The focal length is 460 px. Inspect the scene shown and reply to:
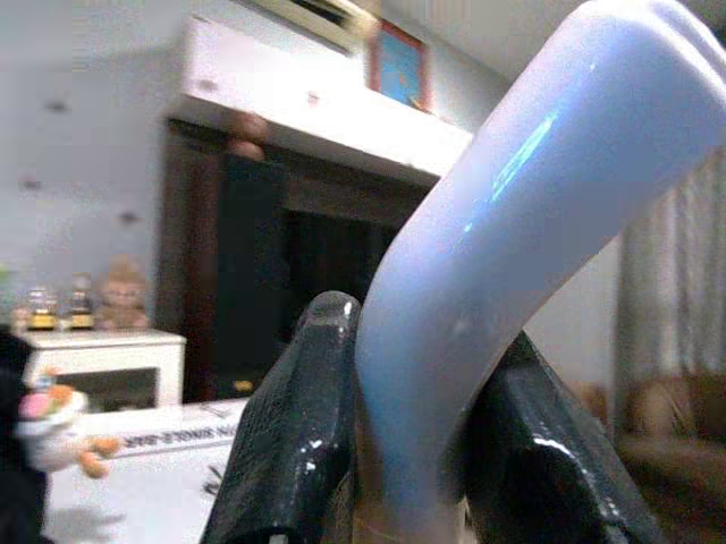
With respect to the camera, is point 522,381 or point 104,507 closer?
point 522,381

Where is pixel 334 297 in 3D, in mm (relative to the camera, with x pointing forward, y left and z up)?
(82, 5, -5)

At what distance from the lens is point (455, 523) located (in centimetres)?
7.5

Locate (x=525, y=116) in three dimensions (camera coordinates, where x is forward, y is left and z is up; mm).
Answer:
(61, -22, 20)

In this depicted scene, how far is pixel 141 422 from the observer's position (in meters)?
0.843

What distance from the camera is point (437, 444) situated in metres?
0.066

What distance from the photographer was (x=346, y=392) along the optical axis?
6.1 cm

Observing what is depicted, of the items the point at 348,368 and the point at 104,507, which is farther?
the point at 104,507

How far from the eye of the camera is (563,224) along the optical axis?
0.195 feet

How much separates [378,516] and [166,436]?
2.927ft

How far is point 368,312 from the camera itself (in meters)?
0.068

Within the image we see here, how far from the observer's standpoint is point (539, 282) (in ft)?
0.198

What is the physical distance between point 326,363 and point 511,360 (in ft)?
0.089

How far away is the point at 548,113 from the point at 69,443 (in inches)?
23.03

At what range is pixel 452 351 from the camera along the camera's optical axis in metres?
0.061

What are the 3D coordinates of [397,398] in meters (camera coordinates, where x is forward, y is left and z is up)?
(0.064, -0.005, -0.018)

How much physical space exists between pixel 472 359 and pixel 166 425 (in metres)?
0.918

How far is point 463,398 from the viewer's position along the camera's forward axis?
0.210ft
